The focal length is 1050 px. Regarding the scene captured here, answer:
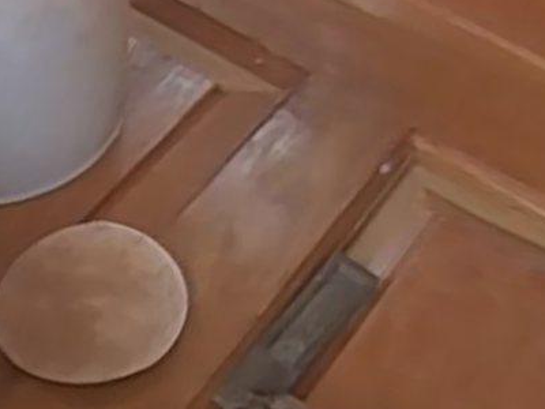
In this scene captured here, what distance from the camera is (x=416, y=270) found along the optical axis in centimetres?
57.8

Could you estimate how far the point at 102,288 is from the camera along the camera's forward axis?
537 mm

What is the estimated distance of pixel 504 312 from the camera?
57.4cm

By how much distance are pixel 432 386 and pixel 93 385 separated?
0.563 ft

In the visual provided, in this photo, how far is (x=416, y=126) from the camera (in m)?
0.642

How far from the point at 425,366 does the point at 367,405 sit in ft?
0.126

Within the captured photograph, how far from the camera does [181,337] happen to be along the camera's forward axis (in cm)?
53.2

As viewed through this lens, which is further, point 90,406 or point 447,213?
point 447,213

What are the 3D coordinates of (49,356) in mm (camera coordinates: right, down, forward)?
(-109, 74, 509)

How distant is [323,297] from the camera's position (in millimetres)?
560

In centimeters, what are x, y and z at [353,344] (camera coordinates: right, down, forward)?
(4.1, 7.1, 54.6)

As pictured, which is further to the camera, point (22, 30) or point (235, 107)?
point (235, 107)

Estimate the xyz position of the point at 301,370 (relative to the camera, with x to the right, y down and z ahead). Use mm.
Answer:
(14, 82, 529)

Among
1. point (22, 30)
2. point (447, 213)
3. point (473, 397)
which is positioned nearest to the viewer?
point (22, 30)

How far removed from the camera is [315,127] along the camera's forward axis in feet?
2.037

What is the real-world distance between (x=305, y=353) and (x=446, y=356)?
0.243ft

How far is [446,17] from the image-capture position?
709 mm

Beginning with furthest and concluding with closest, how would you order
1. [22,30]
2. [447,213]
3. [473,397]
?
[447,213] → [473,397] → [22,30]

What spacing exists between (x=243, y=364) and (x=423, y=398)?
93mm

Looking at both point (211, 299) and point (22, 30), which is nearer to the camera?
point (22, 30)

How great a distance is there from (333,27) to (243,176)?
5.28 inches

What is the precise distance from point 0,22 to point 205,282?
0.177m

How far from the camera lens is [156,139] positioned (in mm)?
627
